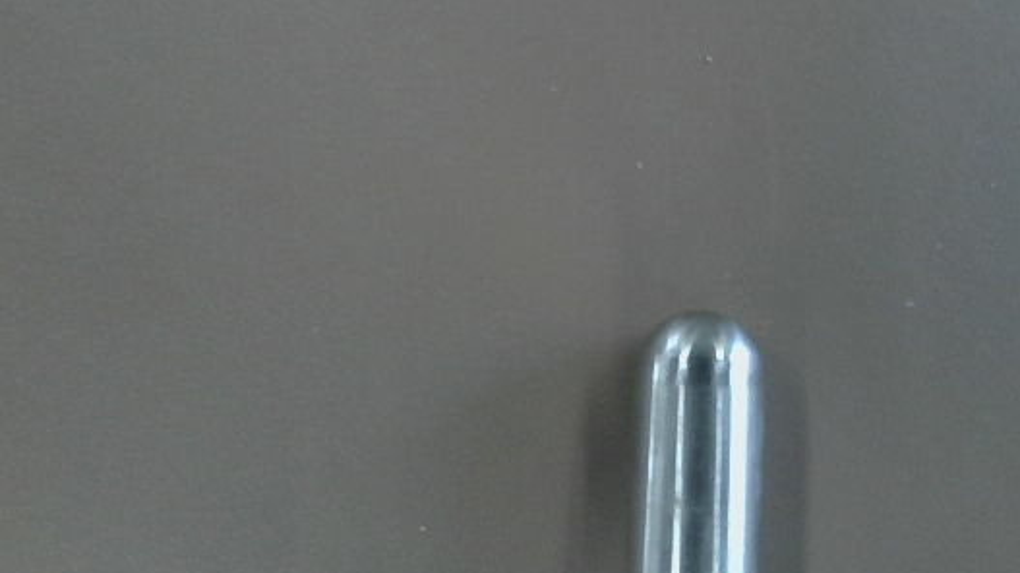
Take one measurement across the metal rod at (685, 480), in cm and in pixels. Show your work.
Real size: about 2.2 cm
Opposite edges: (638, 479), (758, 483)
Size in the image = sqrt((758 - 638)^2 + (483 - 479)^2) = 120 px
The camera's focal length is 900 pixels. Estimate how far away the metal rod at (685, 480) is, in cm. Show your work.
Depth = focal length * real size / size in the image = 900 * 2.2 / 120 = 16.5 cm
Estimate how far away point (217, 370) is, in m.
0.19
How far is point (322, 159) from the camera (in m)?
0.19
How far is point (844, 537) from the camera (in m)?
0.18
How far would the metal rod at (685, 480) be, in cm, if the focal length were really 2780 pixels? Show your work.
Depth = focal length * real size / size in the image = 2780 * 2.2 / 120 = 51.0 cm
